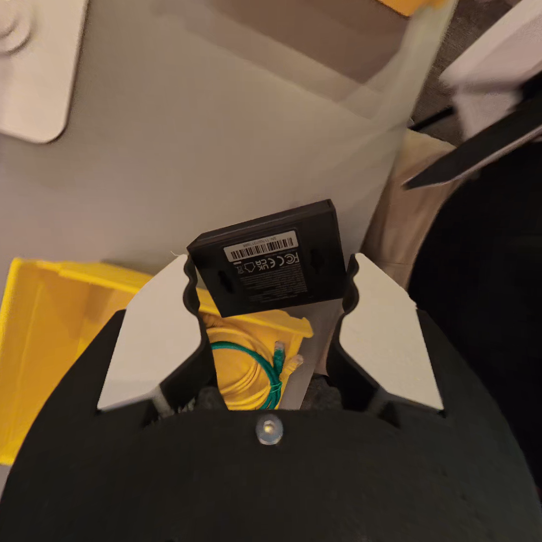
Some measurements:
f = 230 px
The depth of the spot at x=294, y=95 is 29.4 centimeters.
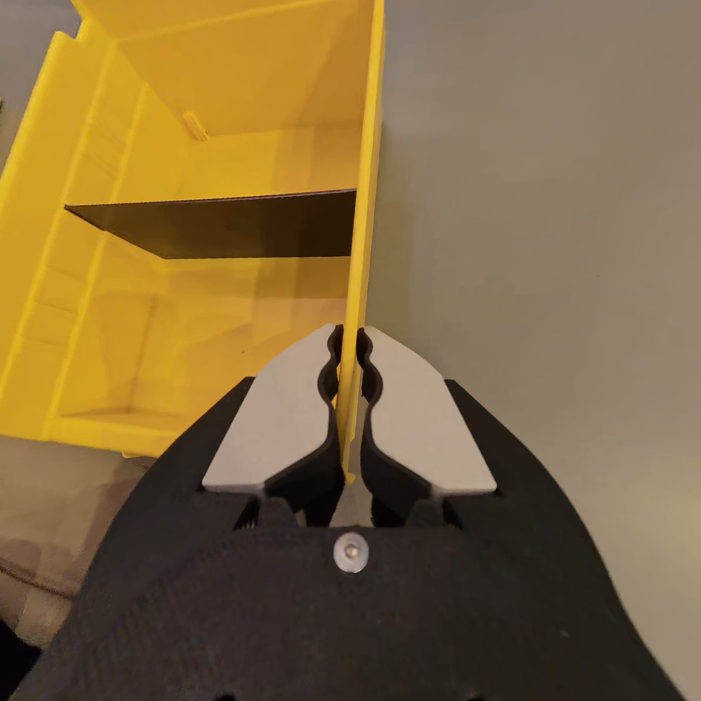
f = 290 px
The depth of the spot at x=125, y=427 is 17.6 centimeters.
